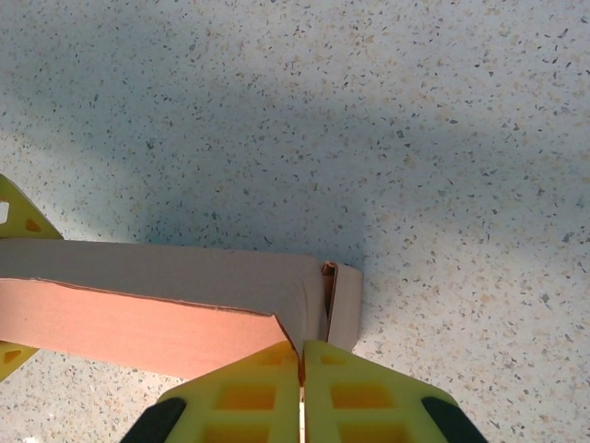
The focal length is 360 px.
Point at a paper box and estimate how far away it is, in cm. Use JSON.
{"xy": [177, 311], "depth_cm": 10.4}
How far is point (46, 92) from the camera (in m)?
0.283
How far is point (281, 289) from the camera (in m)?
0.100
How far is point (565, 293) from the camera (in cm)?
17.5
